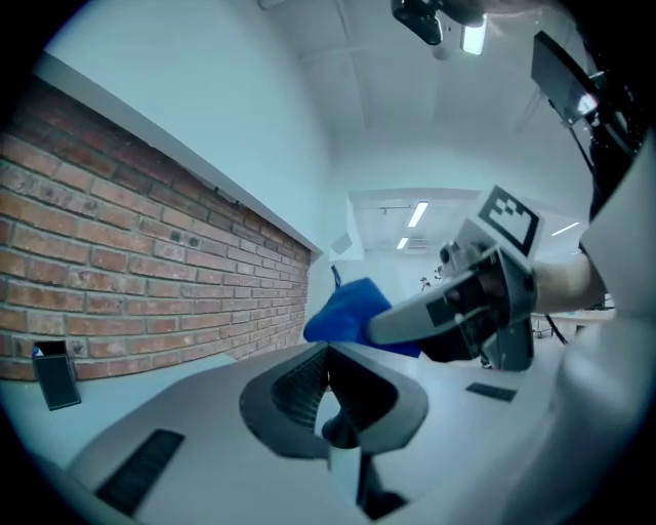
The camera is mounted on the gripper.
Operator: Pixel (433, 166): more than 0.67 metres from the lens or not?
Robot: yes
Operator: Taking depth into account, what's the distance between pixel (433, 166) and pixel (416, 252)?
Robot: approx. 4.82 metres
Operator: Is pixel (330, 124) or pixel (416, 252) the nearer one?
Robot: pixel (330, 124)
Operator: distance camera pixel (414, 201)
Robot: approx. 3.15 metres
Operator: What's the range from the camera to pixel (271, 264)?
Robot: approx. 0.92 metres
